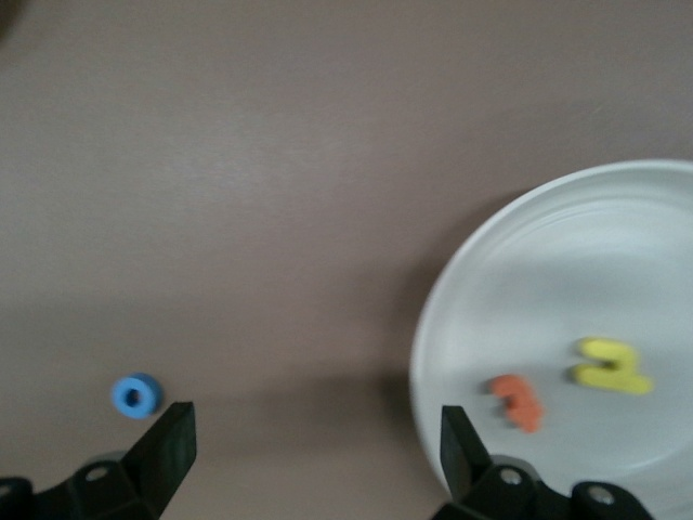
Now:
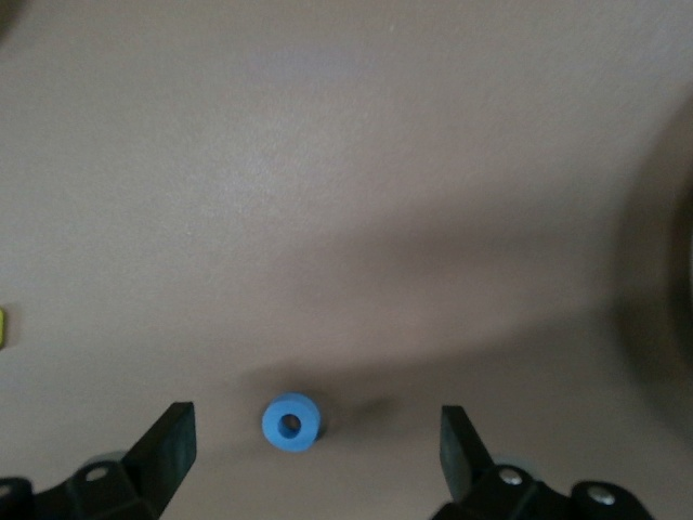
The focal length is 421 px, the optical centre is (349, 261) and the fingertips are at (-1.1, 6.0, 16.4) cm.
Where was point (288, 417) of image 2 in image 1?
[132, 391]
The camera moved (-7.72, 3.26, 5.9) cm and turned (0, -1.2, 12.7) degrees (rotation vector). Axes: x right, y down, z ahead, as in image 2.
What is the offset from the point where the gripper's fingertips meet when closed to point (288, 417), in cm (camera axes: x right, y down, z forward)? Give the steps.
Same point in image 1: (132, 391)
Lens distortion: small
With the camera's turn undone = (132, 391) rotated by (0, 1.2, -12.7) degrees = (176, 433)
Shift in x = 176 - 288 = -112 px
Pixels from centre = 176 - 349 = -173 px
Depth = (focal length * move right - pixels from centre * move ahead) / shift = (421 * (-7.72) - (-173) * 5.9) / (-112) = (-3250.12 - (-1020.7)) / (-112) = -2229.42 / (-112) = 19.9 cm
Right of the camera = (x - centre x) * depth / focal length = (288 - 349) * 19.9 / 421 = -2.9 cm
Down from the camera = (y - centre y) * depth / focal length = (417 - 261) * 19.9 / 421 = 7.4 cm
From the fingertips = (right, down, depth) - fingertips = (-2.9, 7.4, 19.9) - (-1.1, 6.0, 16.4) = (-1.8, 1.4, 3.5) cm
Between the fingers? no
